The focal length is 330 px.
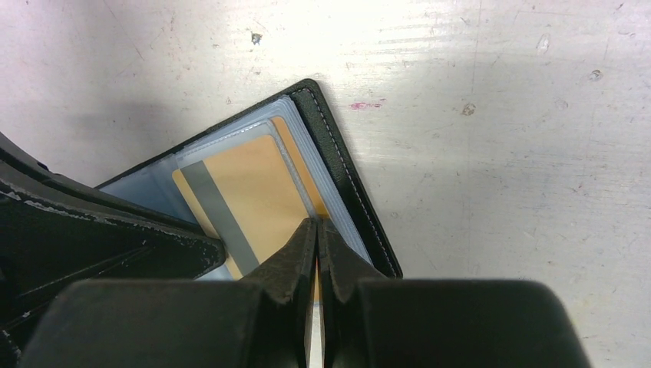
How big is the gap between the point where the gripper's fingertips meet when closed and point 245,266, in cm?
4.9

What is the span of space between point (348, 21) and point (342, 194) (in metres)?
0.072

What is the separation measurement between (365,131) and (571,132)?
0.078 m

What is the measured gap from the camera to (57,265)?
0.123 metres

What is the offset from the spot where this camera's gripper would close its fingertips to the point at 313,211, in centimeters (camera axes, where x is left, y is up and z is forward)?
(0.1, 0.5, 0.2)

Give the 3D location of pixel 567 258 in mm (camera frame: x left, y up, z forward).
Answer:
(-103, -32, 139)

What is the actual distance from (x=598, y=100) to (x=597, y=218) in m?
0.047

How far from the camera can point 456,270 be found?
153 mm

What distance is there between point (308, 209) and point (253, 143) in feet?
0.125

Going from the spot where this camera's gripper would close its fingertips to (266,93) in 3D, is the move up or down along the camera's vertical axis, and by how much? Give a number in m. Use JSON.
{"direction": "up", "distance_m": 0.059}

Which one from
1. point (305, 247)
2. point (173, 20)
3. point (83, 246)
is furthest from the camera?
point (173, 20)

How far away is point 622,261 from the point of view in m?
0.134

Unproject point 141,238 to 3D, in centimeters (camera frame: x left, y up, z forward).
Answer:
(7.6, -2.3, 13.8)

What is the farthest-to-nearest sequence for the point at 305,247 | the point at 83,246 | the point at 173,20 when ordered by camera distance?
1. the point at 173,20
2. the point at 83,246
3. the point at 305,247

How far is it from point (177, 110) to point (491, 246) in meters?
0.161

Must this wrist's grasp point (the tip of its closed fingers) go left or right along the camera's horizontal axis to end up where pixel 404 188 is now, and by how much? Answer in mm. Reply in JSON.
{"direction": "right", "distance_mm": 39}

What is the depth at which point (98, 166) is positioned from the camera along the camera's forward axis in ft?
0.617

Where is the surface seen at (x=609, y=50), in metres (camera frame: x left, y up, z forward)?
(-0.100, 0.046, 0.115)

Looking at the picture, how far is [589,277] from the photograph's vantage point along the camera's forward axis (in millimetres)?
139

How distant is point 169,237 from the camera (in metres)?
0.145

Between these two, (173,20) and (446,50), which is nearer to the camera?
(446,50)

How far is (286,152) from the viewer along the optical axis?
0.479 feet

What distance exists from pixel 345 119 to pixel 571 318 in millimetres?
133

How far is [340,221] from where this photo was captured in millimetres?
151

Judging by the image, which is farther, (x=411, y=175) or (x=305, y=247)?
(x=411, y=175)

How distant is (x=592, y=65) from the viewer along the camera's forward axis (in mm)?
117

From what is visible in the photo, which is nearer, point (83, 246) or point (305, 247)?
point (305, 247)
